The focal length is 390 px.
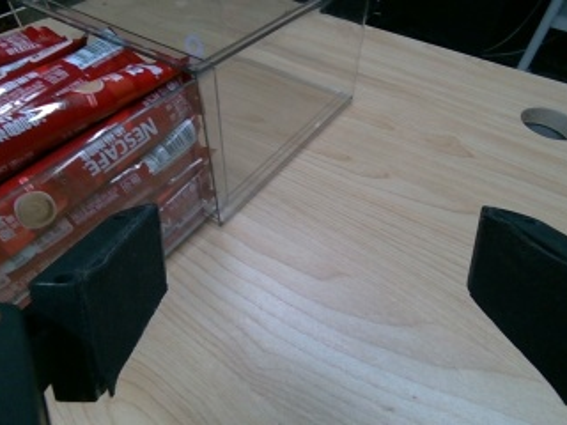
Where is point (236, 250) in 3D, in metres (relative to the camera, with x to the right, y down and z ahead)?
(-0.029, 0.024, 0.241)

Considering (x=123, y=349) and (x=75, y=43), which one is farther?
(x=75, y=43)

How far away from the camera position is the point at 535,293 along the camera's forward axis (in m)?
0.076

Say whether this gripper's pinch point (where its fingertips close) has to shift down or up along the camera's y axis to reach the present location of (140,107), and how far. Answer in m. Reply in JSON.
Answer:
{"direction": "up", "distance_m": 0.055}

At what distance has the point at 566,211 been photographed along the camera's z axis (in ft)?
0.888

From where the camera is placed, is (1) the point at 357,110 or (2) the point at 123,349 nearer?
(2) the point at 123,349

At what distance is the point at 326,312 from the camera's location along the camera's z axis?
21.4 cm

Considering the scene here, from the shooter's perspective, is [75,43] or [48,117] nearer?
[48,117]

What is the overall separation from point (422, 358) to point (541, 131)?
0.858 feet

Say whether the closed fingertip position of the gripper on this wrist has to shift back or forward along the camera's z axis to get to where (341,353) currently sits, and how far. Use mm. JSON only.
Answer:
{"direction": "forward", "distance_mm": 87}

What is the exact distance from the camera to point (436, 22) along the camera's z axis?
5.004 ft

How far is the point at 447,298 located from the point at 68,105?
0.704 ft

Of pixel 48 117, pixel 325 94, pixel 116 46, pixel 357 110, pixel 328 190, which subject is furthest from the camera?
pixel 357 110

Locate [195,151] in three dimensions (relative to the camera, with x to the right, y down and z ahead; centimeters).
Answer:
(-4.8, -3.4, 21.3)

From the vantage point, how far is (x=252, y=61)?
20.3 cm

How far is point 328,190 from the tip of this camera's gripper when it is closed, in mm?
169

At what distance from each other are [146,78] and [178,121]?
0.086 ft

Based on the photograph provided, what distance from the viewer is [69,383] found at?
0.221 ft

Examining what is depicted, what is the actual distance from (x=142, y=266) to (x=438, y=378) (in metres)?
0.168

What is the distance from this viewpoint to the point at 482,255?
0.300 feet

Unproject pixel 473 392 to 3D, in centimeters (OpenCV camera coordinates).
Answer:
(9.4, 8.9, 18.8)

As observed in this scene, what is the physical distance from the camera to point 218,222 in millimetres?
251

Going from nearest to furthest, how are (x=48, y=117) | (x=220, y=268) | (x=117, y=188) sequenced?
(x=48, y=117), (x=117, y=188), (x=220, y=268)

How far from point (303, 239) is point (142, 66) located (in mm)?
135

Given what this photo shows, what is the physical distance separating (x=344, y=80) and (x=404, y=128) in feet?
0.218

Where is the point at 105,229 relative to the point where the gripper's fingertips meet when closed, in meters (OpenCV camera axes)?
(-0.047, -0.003, -0.029)

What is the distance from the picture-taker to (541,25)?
143.0 cm
